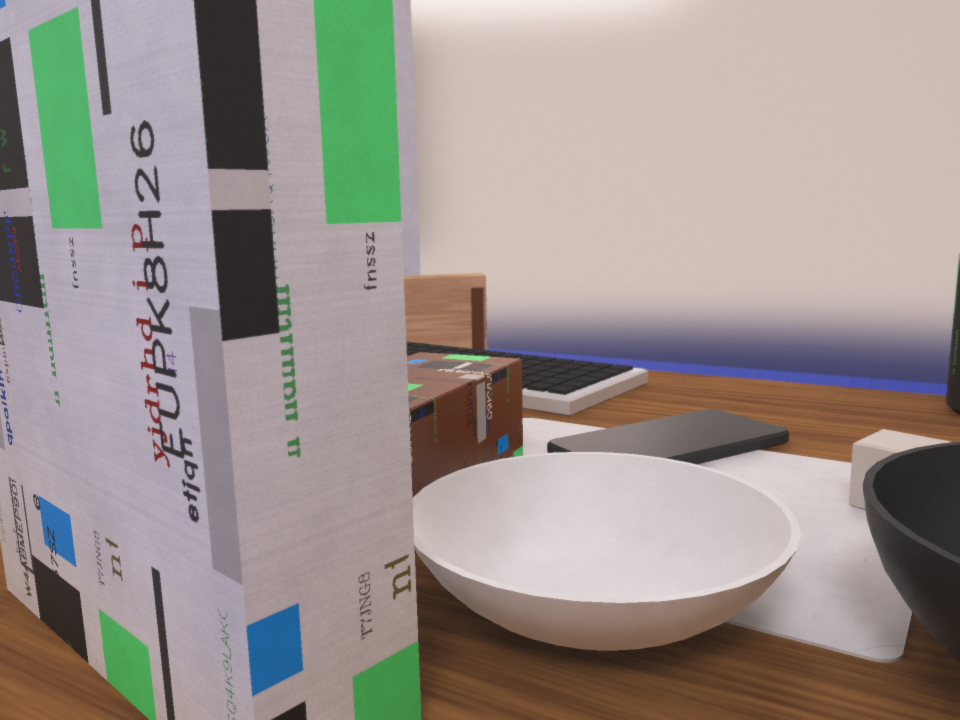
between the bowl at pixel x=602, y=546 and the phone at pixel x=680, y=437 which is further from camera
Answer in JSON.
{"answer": "phone"}
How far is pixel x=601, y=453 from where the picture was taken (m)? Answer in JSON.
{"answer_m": 0.364}
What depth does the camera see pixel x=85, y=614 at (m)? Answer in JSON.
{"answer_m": 0.264}
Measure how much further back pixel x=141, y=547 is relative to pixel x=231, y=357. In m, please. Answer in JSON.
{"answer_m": 0.047}
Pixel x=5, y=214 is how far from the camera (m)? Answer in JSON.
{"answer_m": 0.258}
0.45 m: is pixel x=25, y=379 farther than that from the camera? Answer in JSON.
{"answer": false}
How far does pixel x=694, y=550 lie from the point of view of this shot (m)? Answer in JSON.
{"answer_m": 0.322}
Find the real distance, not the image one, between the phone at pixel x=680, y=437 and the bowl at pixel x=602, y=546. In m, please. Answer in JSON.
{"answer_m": 0.167}
